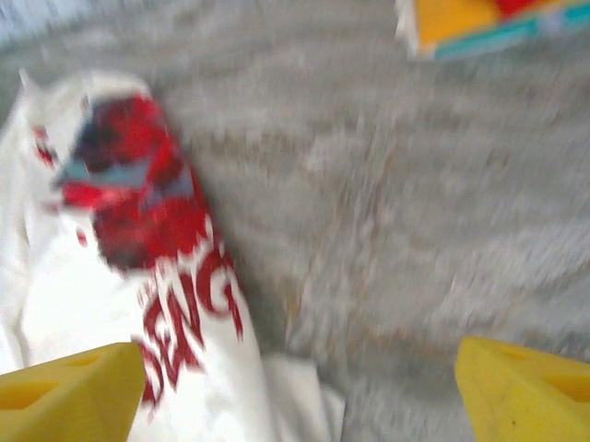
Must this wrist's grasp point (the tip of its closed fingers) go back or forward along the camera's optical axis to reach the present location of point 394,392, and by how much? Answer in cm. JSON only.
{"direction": "forward", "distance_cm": 13.0}

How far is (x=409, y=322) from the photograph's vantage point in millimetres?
234

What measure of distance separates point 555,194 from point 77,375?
0.894 feet

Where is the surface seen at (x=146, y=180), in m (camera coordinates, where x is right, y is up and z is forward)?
(-0.119, 0.033, 0.283)

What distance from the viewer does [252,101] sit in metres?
0.332

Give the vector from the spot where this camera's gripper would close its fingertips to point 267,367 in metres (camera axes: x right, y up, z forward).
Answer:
(-0.020, -0.061, 0.143)

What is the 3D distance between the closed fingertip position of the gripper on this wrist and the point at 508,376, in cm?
4.7

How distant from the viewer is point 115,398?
82 millimetres

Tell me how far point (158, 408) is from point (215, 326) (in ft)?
0.234

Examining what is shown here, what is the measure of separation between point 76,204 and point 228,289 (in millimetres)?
150

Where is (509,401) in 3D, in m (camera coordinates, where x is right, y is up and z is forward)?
(0.043, -0.037, 0.073)

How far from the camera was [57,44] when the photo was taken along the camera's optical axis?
454 mm

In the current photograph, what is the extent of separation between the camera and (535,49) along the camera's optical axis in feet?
0.885

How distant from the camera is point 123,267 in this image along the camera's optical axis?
26.6 centimetres

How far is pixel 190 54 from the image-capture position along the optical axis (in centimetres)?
37.7

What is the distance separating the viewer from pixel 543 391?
0.064 meters

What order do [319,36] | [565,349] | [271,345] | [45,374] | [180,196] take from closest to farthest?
1. [45,374]
2. [565,349]
3. [271,345]
4. [180,196]
5. [319,36]

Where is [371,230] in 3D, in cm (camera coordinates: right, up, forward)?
(5.4, -0.7, 26.1)

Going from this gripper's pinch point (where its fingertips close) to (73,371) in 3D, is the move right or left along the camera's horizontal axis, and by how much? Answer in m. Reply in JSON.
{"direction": "left", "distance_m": 0.048}

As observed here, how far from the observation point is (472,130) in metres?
0.264

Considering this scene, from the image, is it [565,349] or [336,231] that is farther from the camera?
[336,231]

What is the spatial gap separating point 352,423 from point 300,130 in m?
0.223

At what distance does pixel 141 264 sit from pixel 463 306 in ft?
0.729

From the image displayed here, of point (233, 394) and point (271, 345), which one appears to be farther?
point (271, 345)

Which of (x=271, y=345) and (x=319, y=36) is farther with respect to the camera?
(x=319, y=36)

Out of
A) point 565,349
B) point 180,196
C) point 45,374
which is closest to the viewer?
point 45,374

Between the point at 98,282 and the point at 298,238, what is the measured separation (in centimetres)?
15.5
